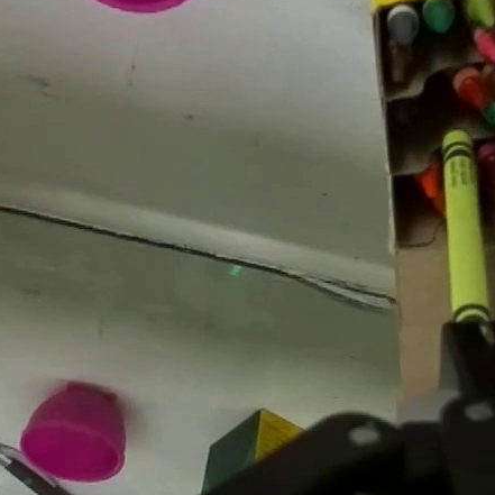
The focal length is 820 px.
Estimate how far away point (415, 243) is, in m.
0.239
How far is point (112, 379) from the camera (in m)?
0.470
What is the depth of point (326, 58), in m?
0.334
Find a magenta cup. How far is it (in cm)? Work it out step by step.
Pixel: (72, 439)
Opposite edges: (25, 429), (125, 435)
Size in the image = √((125 - 25)² + (435 - 429)²) = 100 px
Actual size ≈ 5.4 cm
Distance = focal length × actual size / size in the image = 820 × 5.4 / 100 = 44.3 cm
